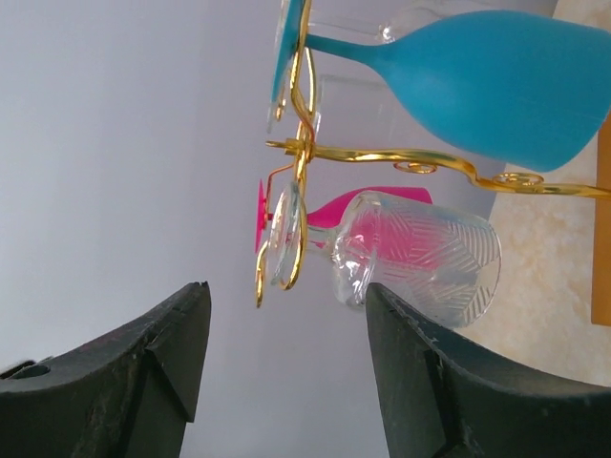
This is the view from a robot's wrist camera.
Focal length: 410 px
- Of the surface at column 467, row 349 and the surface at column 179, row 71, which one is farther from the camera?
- The surface at column 179, row 71
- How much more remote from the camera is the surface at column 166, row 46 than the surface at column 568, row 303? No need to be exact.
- 125 mm
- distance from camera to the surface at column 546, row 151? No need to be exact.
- 223 mm
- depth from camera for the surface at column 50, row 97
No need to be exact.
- 576 mm
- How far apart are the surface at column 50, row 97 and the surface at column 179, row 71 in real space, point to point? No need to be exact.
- 190 mm
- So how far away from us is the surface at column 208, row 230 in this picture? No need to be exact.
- 650 mm
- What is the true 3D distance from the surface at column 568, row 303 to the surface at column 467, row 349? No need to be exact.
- 438 mm
